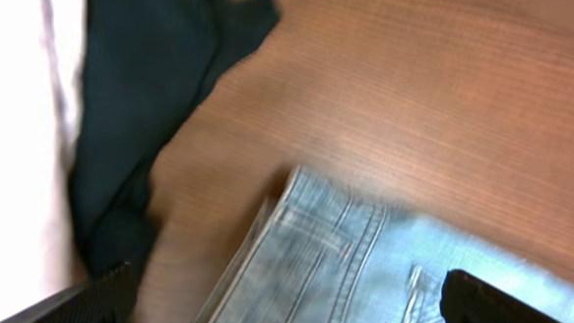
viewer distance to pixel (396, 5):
24.8 cm
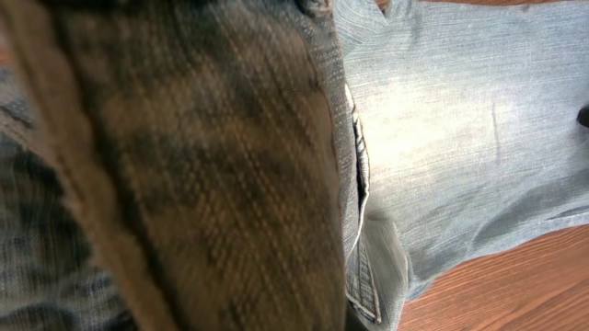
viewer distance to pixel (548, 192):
32.1 cm
